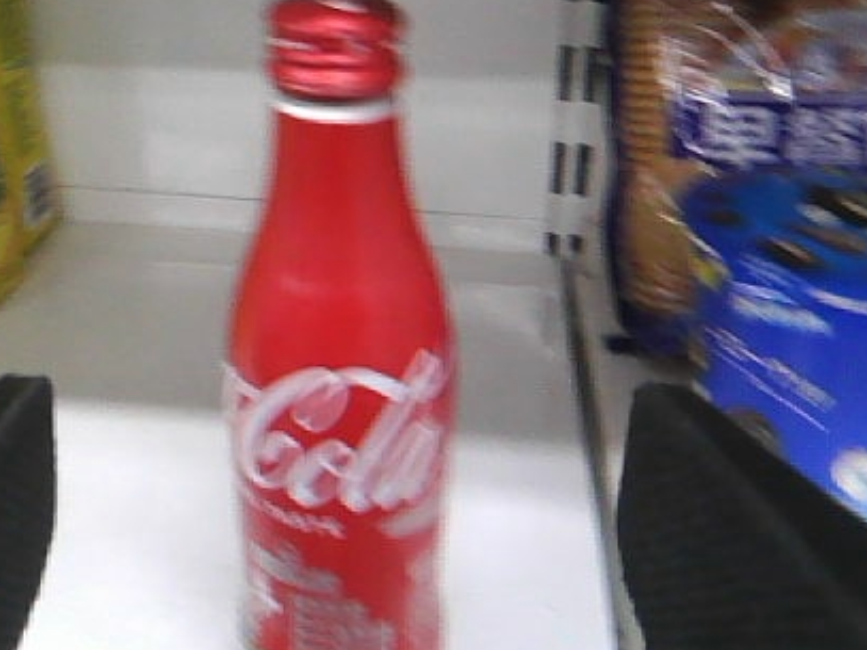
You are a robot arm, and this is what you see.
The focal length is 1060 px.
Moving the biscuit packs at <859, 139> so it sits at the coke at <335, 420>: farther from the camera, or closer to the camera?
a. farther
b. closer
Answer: b
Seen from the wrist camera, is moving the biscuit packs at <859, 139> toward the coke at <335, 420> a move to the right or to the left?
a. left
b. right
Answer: a
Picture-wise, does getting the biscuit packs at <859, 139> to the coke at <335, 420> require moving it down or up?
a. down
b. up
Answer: a
